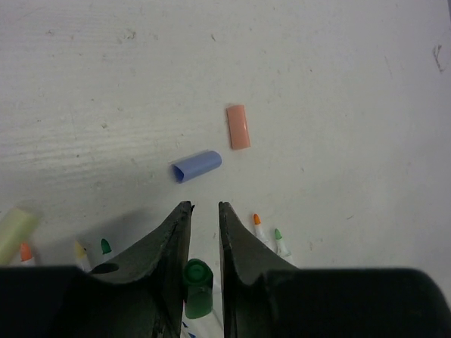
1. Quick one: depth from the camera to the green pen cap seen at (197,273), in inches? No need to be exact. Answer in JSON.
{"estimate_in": 4}
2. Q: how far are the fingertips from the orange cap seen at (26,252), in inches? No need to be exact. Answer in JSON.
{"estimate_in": 3}
